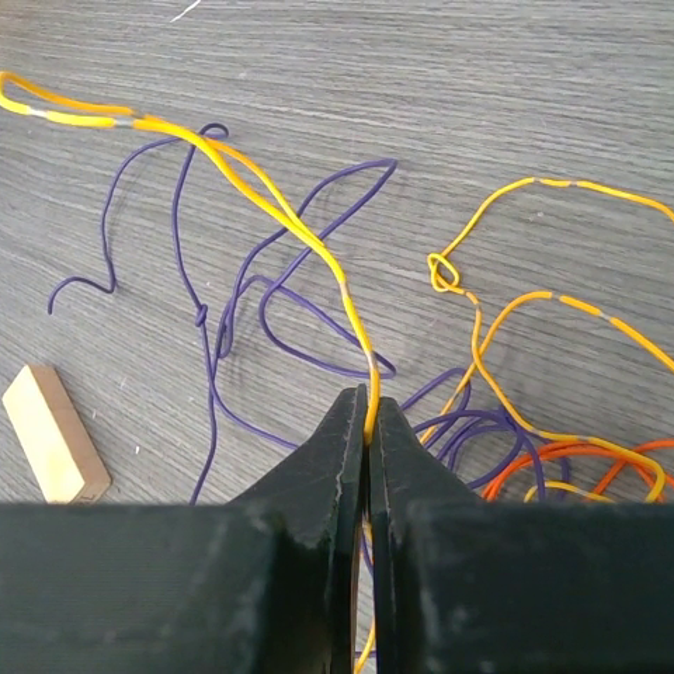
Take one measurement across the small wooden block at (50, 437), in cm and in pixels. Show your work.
Physical size: about 2.9 cm
Opposite edges: (24, 450), (81, 422)
Size in pixels = sqrt((81 - 24)^2 + (450 - 422)^2) = 64 px
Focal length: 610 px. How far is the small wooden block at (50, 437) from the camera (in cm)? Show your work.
Depth = focal length * physical size / size in pixels = 610 * 2.9 / 64 = 27.6 cm
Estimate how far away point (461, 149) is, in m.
0.212
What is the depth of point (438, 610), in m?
0.032
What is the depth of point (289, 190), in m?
0.247
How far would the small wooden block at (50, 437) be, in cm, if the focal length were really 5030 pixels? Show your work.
Depth = focal length * physical size / size in pixels = 5030 * 2.9 / 64 = 227.9 cm
